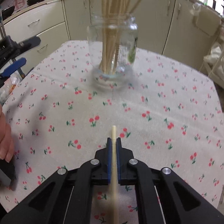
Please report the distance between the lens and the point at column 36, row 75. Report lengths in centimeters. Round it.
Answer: Roughly 21 cm.
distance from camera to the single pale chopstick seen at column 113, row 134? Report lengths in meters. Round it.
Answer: Depth: 0.13 m.
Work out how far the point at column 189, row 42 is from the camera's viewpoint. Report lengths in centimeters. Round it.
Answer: I'd estimate 49 cm.
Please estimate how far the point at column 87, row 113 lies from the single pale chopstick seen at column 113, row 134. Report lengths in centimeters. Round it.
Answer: The distance is about 5 cm.
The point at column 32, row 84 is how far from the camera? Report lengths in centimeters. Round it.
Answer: I'd say 19 cm.
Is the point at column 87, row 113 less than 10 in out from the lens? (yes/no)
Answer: Yes
